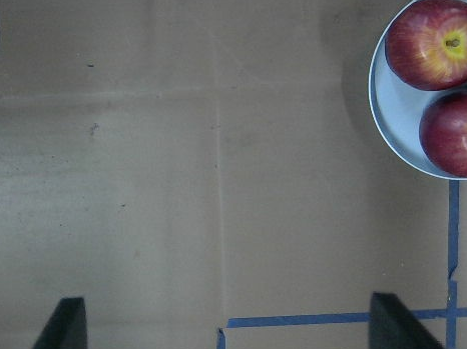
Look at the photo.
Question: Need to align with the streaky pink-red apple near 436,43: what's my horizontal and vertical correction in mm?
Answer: 183 to the right, then 113 up

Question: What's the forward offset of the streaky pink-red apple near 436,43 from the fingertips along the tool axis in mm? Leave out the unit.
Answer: 226

